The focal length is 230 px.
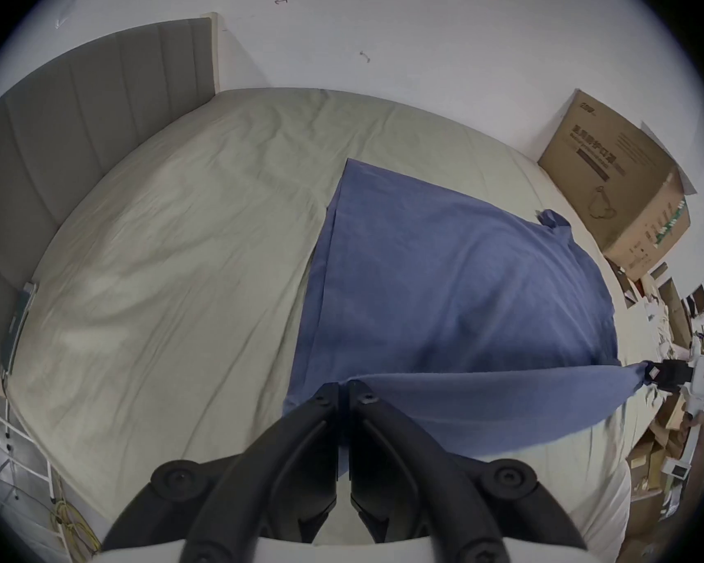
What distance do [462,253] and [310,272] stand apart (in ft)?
0.661

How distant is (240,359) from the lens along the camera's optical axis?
6.78 inches

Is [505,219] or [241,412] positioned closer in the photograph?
[241,412]

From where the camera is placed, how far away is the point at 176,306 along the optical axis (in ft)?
0.604

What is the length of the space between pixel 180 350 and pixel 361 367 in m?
0.161

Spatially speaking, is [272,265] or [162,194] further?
[162,194]

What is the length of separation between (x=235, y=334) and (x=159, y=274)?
123 millimetres

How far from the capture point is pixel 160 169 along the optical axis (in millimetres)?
301

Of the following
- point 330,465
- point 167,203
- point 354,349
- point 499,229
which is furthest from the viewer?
point 499,229

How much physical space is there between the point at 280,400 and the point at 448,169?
0.509 m

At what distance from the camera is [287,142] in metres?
0.385

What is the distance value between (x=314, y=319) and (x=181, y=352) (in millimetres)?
127

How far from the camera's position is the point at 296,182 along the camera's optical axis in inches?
12.33

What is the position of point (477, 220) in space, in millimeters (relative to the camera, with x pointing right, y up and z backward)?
(208, 102, -347)

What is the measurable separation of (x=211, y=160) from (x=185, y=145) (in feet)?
0.427

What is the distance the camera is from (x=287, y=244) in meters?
0.247

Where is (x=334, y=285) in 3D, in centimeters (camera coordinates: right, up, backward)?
(-1.7, -0.4, -22.6)

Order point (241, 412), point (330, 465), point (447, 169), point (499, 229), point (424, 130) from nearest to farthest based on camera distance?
point (330, 465)
point (241, 412)
point (499, 229)
point (447, 169)
point (424, 130)

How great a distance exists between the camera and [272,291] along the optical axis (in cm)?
21.2

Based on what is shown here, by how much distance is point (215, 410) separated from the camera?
145 millimetres

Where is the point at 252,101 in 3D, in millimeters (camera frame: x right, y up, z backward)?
(-303, 570, -545)

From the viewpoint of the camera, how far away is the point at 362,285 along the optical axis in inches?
9.16

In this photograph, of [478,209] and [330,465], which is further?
[478,209]
